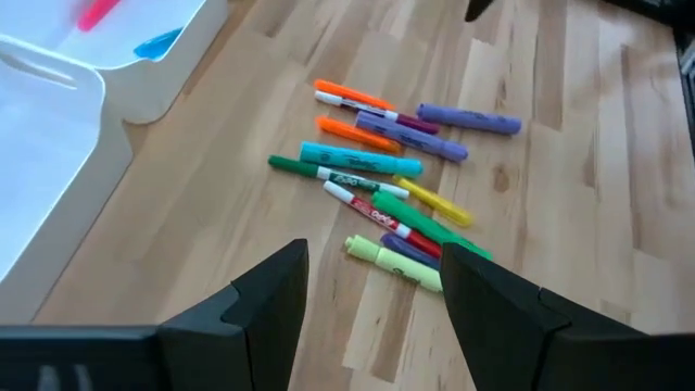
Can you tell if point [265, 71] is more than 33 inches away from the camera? No
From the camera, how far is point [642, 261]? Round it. Looking through the camera, point [642, 261] is about 15 inches away.
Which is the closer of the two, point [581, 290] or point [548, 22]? For point [581, 290] versus point [548, 22], closer to the camera is point [581, 290].
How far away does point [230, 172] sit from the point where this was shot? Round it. Seen from the camera, point [230, 172] lies at a depth of 13 inches.
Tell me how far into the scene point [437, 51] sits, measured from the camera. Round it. The depth of point [437, 51] is 17 inches.
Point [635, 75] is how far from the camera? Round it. From the viewpoint of this photo, point [635, 75] is 19 inches away.
